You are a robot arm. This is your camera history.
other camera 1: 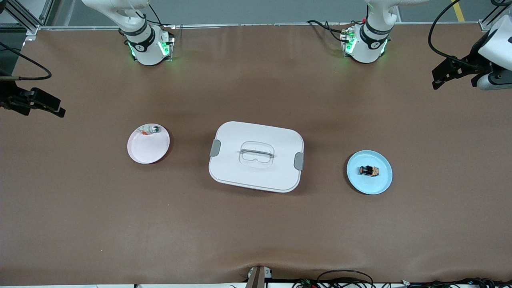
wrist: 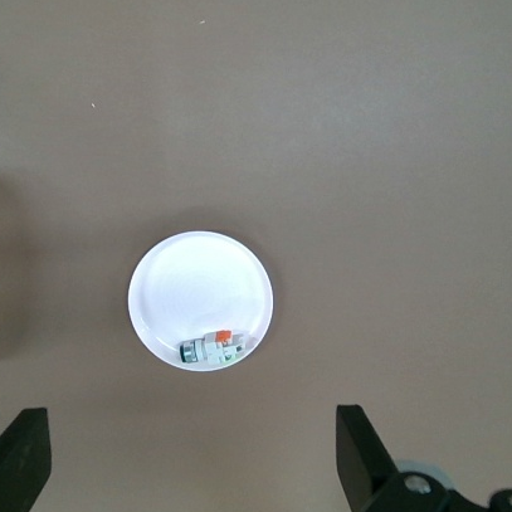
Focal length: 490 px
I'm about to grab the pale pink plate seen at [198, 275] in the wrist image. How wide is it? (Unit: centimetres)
Roughly 18.5 cm
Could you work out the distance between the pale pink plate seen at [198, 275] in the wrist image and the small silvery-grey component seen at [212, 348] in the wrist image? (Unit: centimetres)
Roughly 9.4 cm
